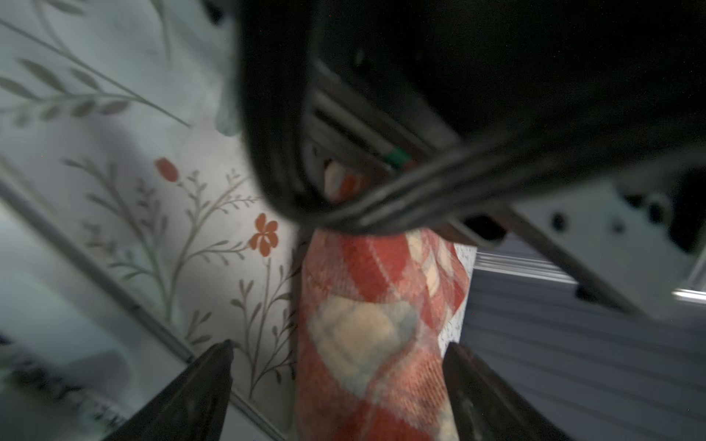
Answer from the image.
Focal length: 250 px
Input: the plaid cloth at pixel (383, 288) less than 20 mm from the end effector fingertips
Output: No
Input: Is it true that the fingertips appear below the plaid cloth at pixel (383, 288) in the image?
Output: Yes
